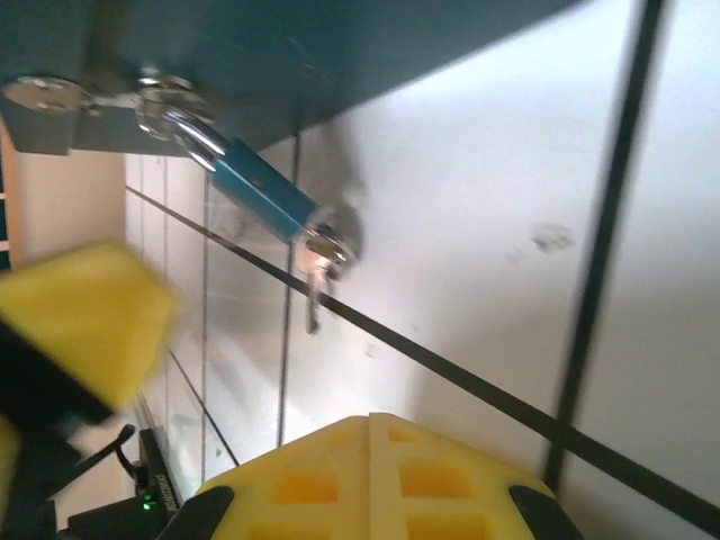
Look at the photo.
Prompt: Tell me the distance from the viewpoint to the key at pixel (323,245). Measure in centimeters. Leave out the unit.
Response: 10.9

Prompt: For this image, determine the depth of the surface at (78,276). Measure in centimeters. Leave out the unit.
Response: 12.5

Prompt: What distance is there between the surface at (78,276) and the surface at (204,358) in centimeters? Leave out the unit.
Response: 13.0

Prompt: Measure the straight-line distance from the surface at (389,407) to the key at pixel (323,245). Measure in centimeters. Leave out the unit.
Response: 4.2

Prompt: At what distance from the camera does the surface at (389,407) appear in centimeters? Leave out the unit.
Response: 10.6

Prompt: Estimate the camera's range to the surface at (543,143). Measure in centimeters. Leave out the unit.
Response: 7.0

